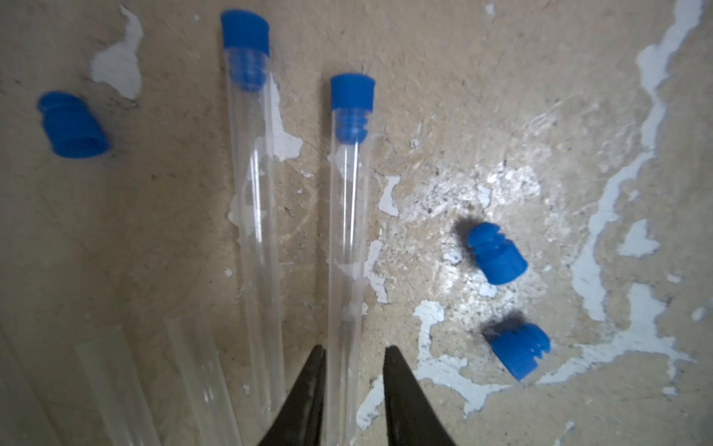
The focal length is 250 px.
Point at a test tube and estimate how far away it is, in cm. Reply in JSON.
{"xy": [352, 87], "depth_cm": 8.7}
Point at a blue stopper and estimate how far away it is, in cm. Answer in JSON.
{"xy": [501, 262], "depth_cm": 9.4}
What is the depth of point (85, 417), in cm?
12.9
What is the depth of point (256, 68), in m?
0.09
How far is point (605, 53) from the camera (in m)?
0.10
